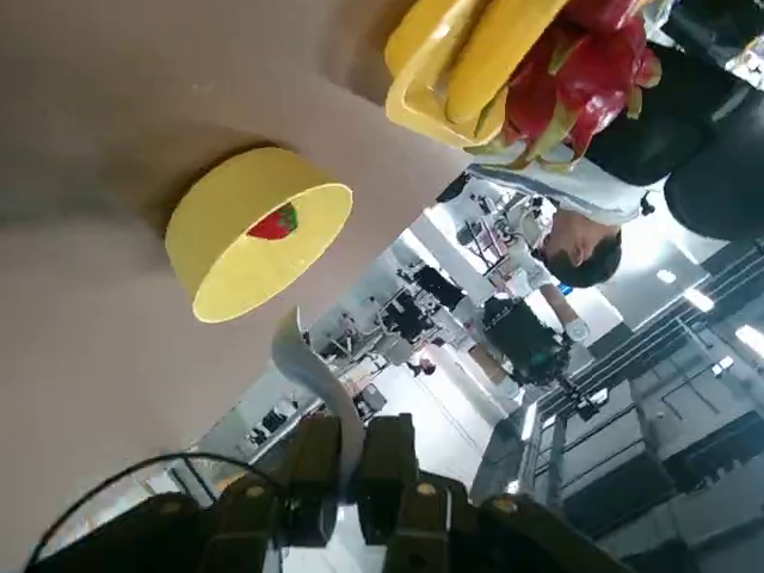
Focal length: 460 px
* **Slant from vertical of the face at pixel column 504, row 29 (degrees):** 13°
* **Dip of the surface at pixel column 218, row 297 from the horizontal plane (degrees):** 54°
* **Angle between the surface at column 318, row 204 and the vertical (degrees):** 38°
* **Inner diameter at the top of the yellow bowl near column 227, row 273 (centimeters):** 11.0 cm
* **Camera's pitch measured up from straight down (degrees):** 81°
